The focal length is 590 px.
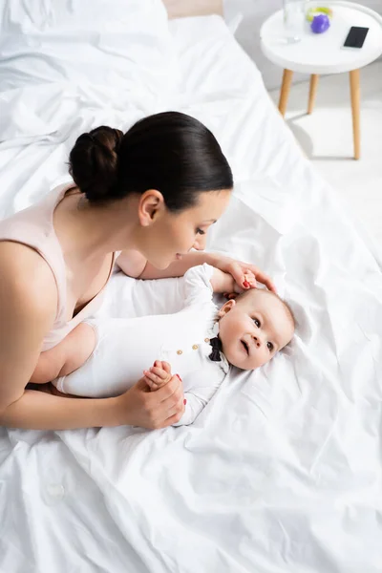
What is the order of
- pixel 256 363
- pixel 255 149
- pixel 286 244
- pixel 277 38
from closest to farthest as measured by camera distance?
1. pixel 256 363
2. pixel 286 244
3. pixel 255 149
4. pixel 277 38

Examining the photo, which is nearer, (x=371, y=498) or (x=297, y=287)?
(x=371, y=498)

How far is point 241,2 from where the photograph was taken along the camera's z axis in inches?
97.7

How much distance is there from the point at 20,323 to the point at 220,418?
42 centimetres

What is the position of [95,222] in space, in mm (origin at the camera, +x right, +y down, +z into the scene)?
(-161, -108, 995)

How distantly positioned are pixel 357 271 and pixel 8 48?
4.08 feet

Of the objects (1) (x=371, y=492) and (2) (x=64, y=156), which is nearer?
(1) (x=371, y=492)

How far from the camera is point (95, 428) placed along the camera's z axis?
1.11 meters

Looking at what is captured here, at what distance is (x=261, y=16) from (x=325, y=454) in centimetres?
214

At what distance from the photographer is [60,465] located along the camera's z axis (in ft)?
3.44

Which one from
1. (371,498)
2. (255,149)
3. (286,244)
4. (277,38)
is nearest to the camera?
(371,498)

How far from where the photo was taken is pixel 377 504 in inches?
37.8

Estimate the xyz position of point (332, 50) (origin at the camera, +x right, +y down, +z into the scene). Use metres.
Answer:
(0.52, -0.86, 2.14)

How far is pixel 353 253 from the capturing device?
1.40m

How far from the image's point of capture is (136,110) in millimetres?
1784

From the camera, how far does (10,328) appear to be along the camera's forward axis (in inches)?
36.0

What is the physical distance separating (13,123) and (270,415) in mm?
1145

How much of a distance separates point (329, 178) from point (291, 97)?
61 centimetres

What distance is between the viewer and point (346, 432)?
1059 mm

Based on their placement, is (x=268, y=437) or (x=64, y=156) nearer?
(x=268, y=437)

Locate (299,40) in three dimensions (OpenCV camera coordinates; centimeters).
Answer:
(41, -92, 220)

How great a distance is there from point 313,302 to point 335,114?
1.70 meters

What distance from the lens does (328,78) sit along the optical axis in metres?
2.93
